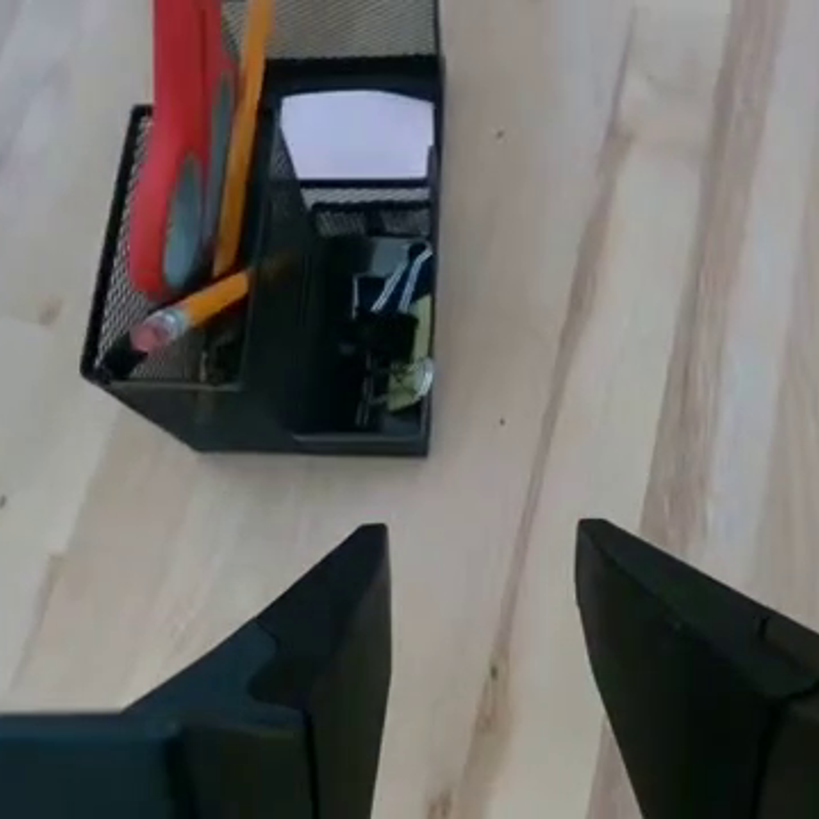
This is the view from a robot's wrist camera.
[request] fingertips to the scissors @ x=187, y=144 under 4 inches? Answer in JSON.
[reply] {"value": false}
